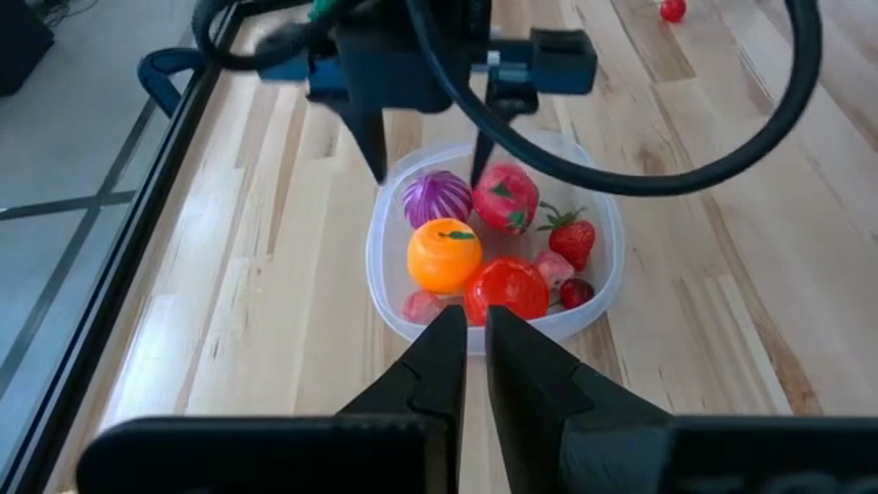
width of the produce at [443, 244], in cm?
About 4.8 cm, judging by the image.
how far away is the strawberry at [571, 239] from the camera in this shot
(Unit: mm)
Maybe 301 mm.
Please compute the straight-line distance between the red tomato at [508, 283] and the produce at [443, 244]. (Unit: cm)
Best guess: 4.8 cm.
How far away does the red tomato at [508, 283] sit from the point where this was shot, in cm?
Somewhere near 27.6 cm.
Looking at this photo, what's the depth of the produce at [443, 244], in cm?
The camera is 28.9 cm from the produce at [443, 244].
